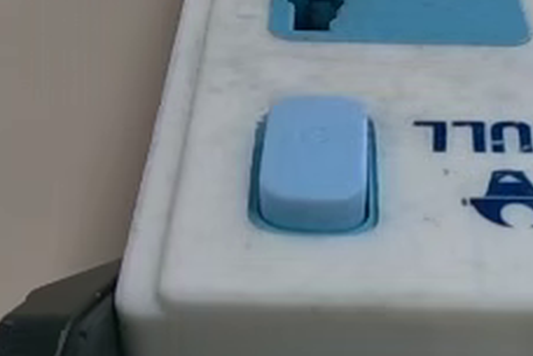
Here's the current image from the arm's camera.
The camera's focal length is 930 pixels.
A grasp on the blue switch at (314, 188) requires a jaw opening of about 1cm.
